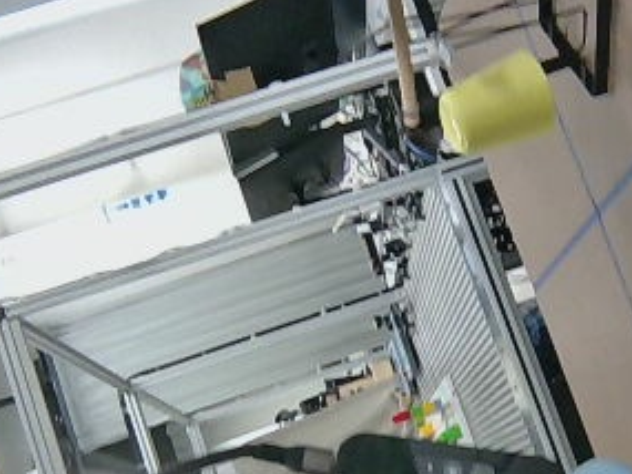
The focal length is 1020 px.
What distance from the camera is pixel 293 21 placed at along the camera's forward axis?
2419mm

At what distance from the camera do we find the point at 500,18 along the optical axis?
4.052 feet

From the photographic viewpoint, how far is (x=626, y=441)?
1.25 metres

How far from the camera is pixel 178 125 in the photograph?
153.3cm

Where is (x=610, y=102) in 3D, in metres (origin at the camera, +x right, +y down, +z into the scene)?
(0.277, -0.127, 0.960)

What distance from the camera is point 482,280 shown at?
2.15 meters

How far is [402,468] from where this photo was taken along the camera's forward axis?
1.205ft

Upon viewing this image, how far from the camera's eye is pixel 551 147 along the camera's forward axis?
1184 millimetres

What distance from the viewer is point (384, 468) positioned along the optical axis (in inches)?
14.43

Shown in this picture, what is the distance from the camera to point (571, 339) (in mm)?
1358
